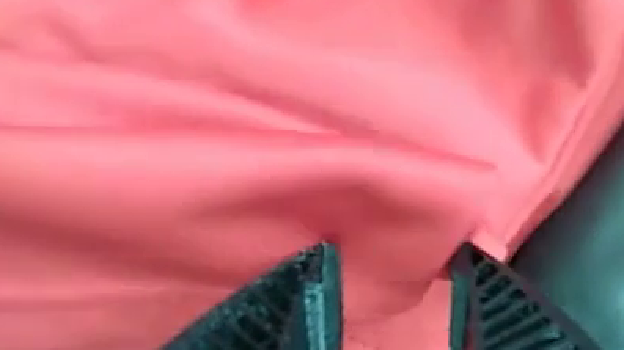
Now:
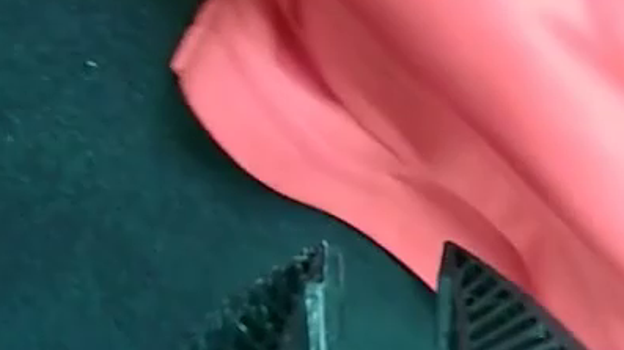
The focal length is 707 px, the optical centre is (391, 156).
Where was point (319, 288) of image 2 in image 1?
on the gripper
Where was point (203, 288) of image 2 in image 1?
out of view
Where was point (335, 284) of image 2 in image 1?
on the gripper
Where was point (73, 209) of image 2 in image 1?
out of view
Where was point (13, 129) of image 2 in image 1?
out of view
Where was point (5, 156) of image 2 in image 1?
out of view
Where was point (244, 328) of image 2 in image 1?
on the gripper
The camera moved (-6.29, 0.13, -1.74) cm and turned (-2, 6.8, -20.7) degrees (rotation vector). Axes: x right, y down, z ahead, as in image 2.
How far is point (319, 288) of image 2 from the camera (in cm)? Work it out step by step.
In image 1: it moves with the camera, so can't triangulate
Depth by eye ≈ 11.8 cm
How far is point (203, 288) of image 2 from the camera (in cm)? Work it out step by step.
In image 1: out of view, so can't triangulate
Depth by eye ≈ 15.8 cm
